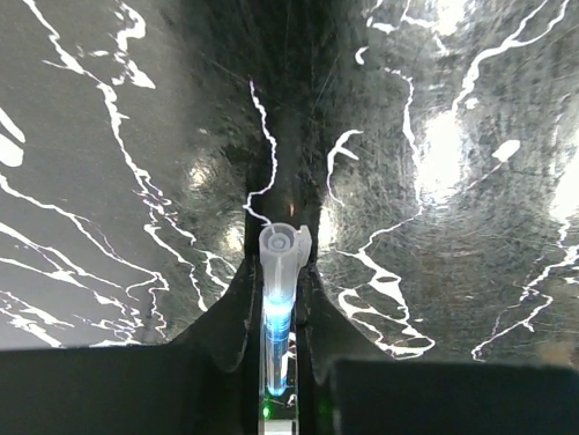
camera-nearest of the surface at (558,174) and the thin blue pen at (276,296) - the surface at (558,174)
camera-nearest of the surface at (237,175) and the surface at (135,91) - the surface at (135,91)
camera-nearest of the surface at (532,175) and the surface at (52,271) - the surface at (532,175)
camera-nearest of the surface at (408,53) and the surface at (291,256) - the surface at (408,53)
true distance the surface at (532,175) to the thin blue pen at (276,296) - 83 millimeters
